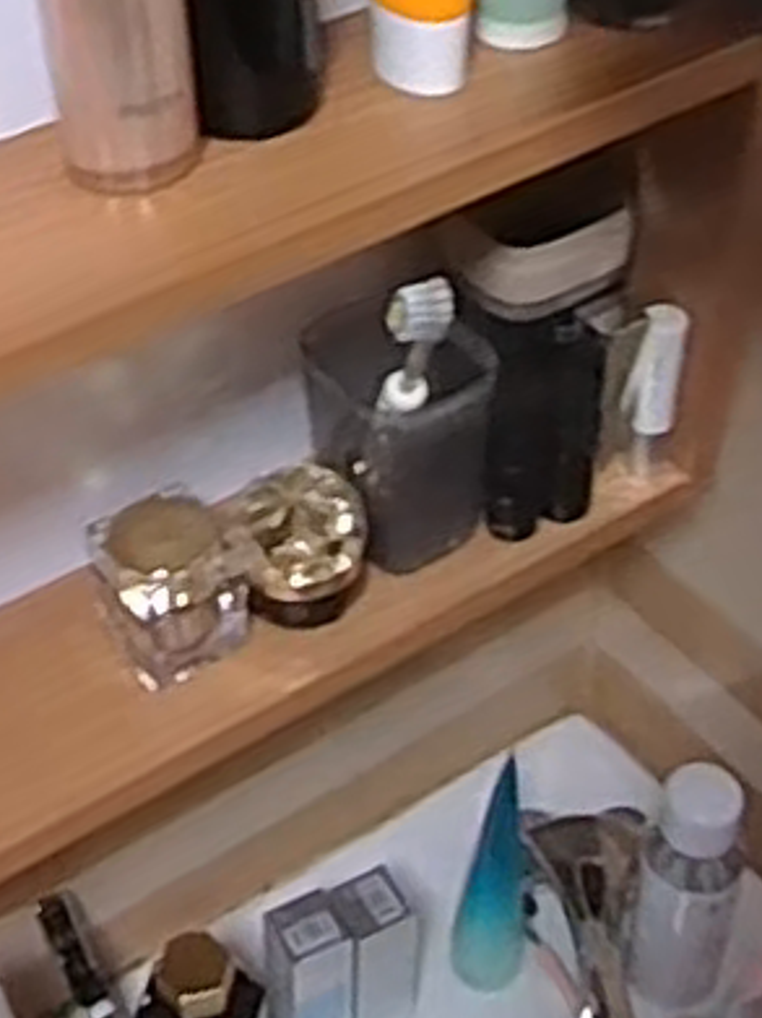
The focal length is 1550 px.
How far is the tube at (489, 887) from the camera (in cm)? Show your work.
Edge pixels: (511, 753), (489, 992)
True span ≈ 12.4 cm
Apparent span = √((511 - 489)² + (992 - 753)²) = 240 px
Distance from the camera = focal length × true span / apparent span = 1550 × 12.4 / 240 = 80.1 cm
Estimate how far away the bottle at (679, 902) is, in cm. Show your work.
Edge pixels: (707, 761), (670, 1014)
True span ≈ 12.9 cm
Apparent span = √((707 - 670)² + (1014 - 761)²) = 256 px
Distance from the camera = focal length × true span / apparent span = 1550 × 12.9 / 256 = 78.1 cm
